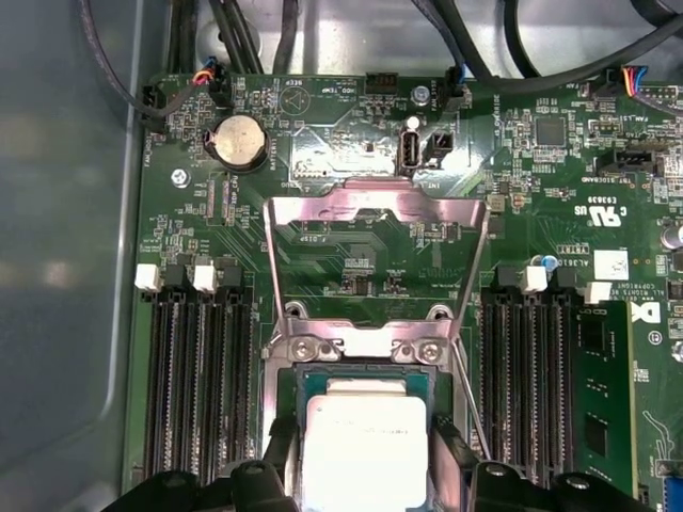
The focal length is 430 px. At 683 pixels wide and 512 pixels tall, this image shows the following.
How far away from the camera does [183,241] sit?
16.5cm

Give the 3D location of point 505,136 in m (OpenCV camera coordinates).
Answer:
(0.066, -0.050, 0.168)

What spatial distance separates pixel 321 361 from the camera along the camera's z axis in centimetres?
15.5

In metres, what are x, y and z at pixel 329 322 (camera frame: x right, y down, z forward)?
(-0.004, 0.023, 0.156)

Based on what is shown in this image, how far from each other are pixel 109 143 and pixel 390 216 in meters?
0.106

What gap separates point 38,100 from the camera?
0.381 ft

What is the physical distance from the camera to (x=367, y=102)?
17.0 centimetres

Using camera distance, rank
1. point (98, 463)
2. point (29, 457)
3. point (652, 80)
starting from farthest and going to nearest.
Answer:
point (652, 80) → point (98, 463) → point (29, 457)

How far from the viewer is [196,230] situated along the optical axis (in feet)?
0.544

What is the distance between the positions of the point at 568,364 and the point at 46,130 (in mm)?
186

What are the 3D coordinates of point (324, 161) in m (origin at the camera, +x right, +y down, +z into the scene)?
(-0.006, -0.039, 0.168)

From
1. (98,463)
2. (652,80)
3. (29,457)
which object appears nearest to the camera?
(29,457)

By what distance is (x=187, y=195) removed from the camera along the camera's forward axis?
6.58 inches

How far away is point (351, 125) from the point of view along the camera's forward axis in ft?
0.554

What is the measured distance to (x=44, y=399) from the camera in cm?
12.0

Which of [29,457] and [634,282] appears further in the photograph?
[634,282]

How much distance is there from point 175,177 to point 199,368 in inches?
2.95

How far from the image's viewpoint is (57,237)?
0.124 metres

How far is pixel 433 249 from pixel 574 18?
0.411 ft

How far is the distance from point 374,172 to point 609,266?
0.098 metres

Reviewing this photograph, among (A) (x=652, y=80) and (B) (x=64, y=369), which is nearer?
(B) (x=64, y=369)

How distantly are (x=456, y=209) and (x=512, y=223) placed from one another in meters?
0.023

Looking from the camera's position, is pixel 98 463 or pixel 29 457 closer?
pixel 29 457
